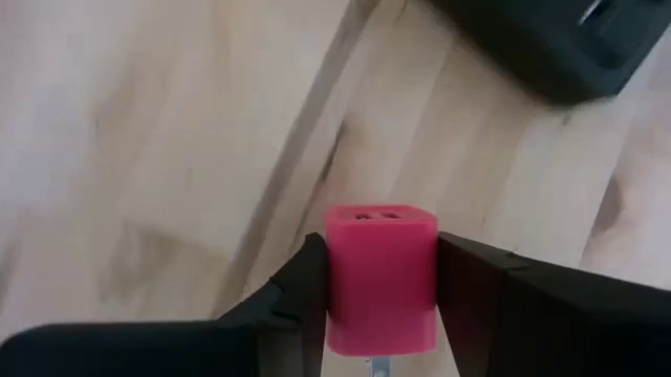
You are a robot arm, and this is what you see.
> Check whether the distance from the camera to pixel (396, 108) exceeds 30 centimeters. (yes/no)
no
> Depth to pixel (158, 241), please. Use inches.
4.7 inches
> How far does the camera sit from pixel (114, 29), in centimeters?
12.2 centimeters
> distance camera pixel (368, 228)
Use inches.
3.6 inches
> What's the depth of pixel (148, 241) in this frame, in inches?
4.7 inches
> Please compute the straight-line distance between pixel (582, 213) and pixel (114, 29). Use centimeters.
19.7 centimeters
